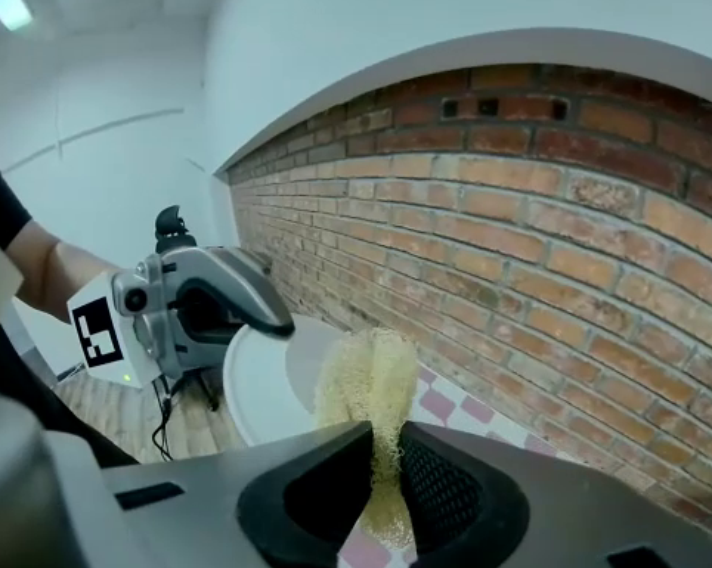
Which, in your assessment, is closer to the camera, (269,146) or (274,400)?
(274,400)

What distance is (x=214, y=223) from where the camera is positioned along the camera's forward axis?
7.047 feet

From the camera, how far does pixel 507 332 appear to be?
378 millimetres

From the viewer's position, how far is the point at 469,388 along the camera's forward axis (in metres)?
0.486

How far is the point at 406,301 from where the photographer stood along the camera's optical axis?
1.944ft

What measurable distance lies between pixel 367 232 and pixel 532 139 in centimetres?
46.2

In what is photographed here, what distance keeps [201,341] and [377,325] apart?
0.616 meters

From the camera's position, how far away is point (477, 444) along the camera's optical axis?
0.065 m

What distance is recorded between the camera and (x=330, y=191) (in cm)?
74.0

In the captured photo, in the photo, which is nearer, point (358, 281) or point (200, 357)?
point (200, 357)

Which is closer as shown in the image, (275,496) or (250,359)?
(275,496)

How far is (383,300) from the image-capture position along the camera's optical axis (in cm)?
67.2

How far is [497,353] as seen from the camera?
406mm

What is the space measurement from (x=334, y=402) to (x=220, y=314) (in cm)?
12.5

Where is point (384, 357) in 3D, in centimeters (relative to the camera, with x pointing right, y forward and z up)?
(1.4, 10.3, -3.6)

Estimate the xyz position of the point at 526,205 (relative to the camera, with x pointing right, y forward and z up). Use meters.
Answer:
(0.276, 0.301, 0.139)

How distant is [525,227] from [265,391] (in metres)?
0.420

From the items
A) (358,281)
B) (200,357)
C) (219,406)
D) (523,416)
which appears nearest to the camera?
(200,357)

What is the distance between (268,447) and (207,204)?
2620mm

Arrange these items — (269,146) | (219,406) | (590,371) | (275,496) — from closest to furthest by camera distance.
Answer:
(275,496) → (590,371) → (269,146) → (219,406)

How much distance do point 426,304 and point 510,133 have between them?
1.333ft

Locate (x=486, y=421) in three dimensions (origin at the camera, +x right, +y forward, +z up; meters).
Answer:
(0.302, 0.405, -0.319)

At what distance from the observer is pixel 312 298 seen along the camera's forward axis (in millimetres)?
1110
